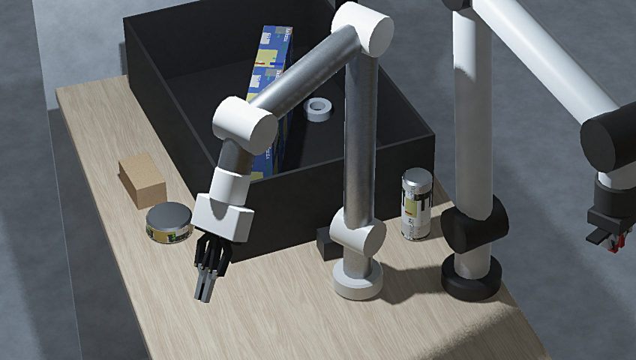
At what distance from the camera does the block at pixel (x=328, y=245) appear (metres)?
About 2.92 meters.
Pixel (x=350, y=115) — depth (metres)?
About 2.65 meters.
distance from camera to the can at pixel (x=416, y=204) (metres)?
About 2.92 meters.
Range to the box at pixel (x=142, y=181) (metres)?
About 3.05 meters.
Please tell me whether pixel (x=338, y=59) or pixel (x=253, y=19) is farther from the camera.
Pixel (x=253, y=19).
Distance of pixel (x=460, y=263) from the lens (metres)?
About 2.84 meters.
